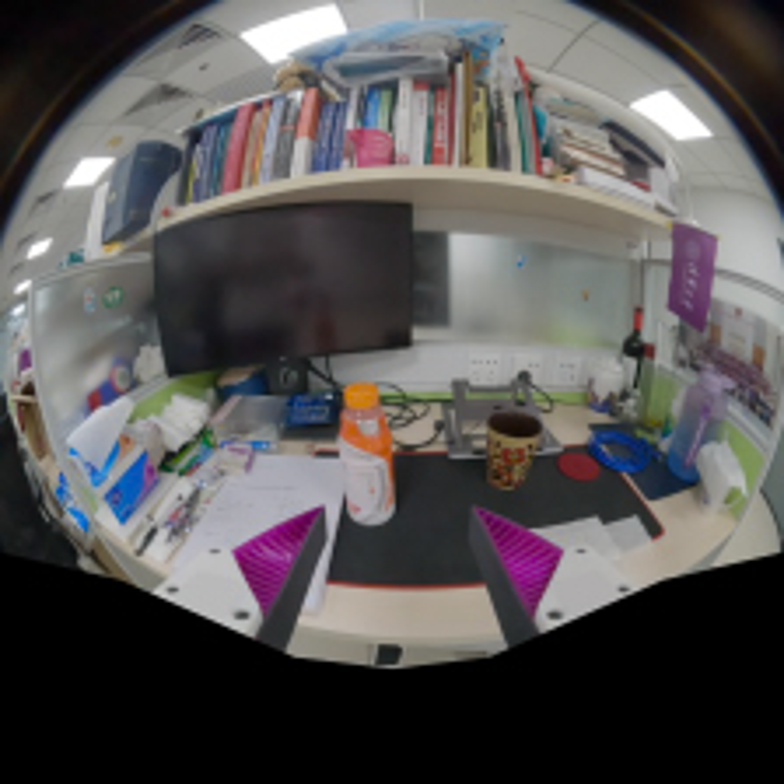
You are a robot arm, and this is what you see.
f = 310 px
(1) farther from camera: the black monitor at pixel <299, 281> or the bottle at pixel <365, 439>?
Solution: The black monitor.
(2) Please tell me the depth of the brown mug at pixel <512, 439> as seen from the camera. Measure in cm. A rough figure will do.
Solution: 40 cm.
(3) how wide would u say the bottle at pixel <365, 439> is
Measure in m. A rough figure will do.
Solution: 0.06 m.
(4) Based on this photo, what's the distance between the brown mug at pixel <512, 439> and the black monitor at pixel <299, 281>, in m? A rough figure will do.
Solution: 0.47 m.
